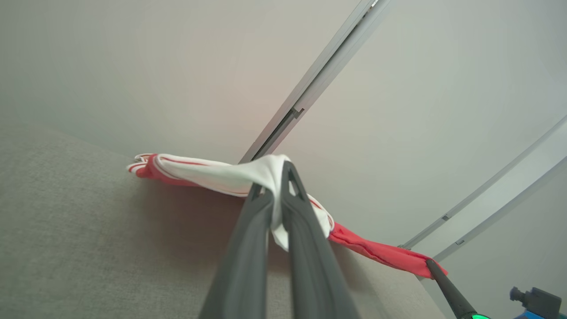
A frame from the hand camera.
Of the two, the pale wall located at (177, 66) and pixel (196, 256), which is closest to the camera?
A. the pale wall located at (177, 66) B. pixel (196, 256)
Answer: B
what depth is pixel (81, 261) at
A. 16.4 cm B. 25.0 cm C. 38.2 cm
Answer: A
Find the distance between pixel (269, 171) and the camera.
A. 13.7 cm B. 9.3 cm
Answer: B
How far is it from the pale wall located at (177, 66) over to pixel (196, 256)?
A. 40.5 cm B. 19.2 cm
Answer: A
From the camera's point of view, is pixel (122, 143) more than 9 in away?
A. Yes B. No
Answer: A
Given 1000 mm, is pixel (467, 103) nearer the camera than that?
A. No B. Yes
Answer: B
